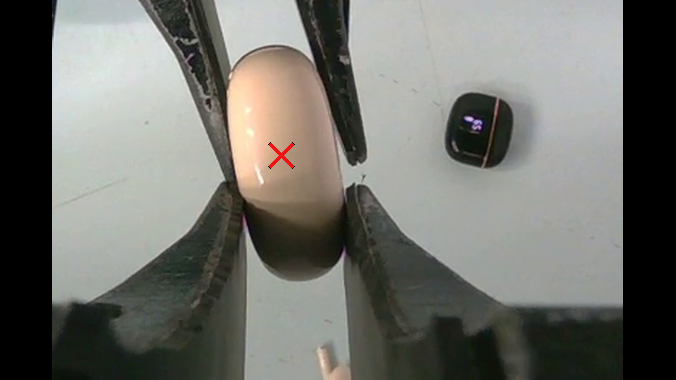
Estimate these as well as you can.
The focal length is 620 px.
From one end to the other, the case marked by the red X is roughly 5.2 cm.
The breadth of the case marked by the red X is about 2.2 cm.
